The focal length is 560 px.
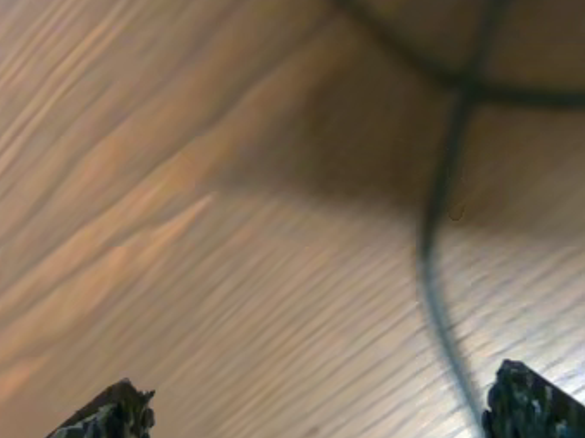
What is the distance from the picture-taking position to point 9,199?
24.8cm

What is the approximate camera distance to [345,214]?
191 millimetres

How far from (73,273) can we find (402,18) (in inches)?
6.46

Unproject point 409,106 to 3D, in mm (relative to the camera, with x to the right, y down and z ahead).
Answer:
(38, -37, 183)

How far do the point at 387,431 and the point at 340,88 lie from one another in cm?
11.7

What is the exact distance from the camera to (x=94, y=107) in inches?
9.07

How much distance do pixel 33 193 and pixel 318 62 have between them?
0.137 m

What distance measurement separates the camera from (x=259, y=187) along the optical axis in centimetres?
20.3

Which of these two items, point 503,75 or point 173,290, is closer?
point 503,75

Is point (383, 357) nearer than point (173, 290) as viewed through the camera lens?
Yes

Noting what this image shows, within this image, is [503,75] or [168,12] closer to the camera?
[503,75]

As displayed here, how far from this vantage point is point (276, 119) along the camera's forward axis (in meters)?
0.200

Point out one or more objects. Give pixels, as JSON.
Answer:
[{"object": "charger cable", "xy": [430, 262]}]

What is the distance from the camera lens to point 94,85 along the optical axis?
0.230m

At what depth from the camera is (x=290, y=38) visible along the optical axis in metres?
0.198

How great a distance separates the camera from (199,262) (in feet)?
0.698

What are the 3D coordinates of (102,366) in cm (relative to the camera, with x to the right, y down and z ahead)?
(-7.8, 6.1, 23.0)

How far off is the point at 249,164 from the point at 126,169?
5.4 cm
